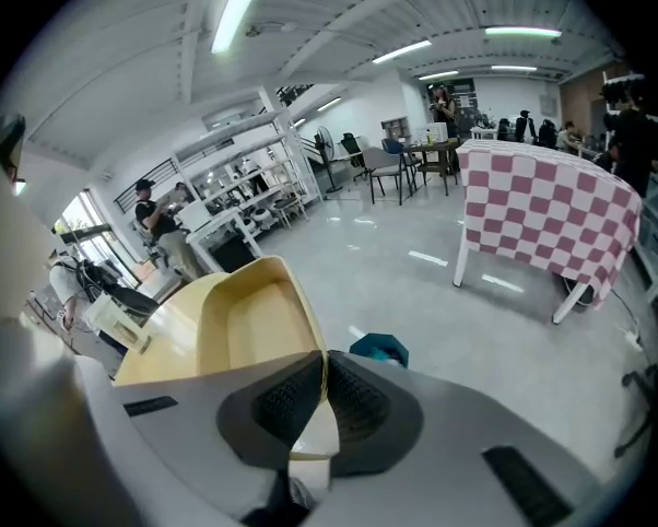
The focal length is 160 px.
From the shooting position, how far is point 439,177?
243.7 centimetres

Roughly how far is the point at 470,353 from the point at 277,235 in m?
2.740

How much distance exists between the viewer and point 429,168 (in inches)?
75.36

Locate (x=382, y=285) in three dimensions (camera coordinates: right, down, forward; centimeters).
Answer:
(38.6, 16.2, 115.5)

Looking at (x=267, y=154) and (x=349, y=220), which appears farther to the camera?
(x=267, y=154)

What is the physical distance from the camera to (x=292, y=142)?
113.88 inches

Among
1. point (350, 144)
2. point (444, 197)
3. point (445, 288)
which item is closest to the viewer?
point (445, 288)

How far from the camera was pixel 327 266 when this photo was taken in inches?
61.15

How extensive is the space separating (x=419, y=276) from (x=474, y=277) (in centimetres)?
39.6

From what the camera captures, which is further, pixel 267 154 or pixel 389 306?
pixel 267 154

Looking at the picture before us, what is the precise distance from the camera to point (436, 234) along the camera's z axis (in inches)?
53.73

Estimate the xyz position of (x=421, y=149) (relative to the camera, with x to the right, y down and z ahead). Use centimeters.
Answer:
(116.6, -145.2, 168.8)

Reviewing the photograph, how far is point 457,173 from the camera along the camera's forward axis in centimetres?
239.6

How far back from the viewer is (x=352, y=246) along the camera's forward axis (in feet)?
5.439

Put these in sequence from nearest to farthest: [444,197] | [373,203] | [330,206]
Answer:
[444,197], [373,203], [330,206]

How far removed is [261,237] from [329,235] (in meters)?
1.518

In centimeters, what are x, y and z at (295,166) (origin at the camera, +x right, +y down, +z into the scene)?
(-69.7, -204.9, 315.6)

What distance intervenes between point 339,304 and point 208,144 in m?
3.169

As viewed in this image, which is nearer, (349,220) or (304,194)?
(349,220)

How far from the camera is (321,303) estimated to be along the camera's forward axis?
1.223m

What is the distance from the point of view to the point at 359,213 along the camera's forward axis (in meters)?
2.230

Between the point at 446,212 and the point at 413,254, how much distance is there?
2.743 ft

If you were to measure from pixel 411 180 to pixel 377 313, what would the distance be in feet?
8.655
